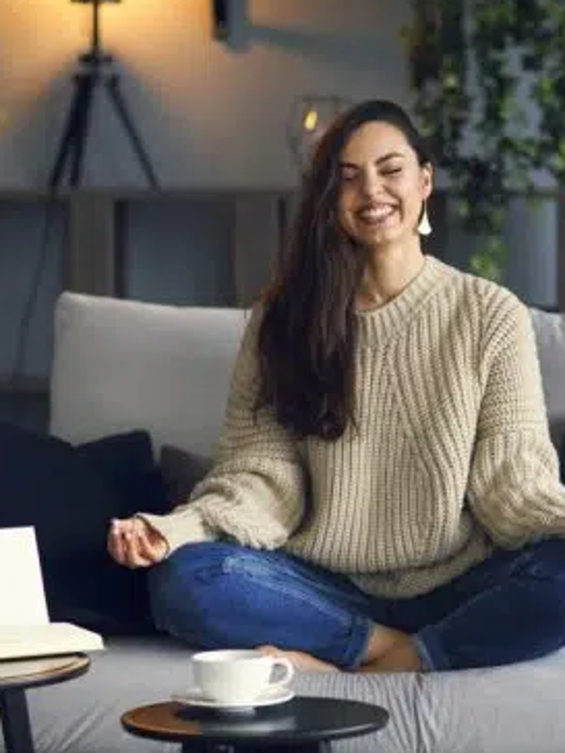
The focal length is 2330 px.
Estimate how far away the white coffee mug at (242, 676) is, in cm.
260.0
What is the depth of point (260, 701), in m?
2.621
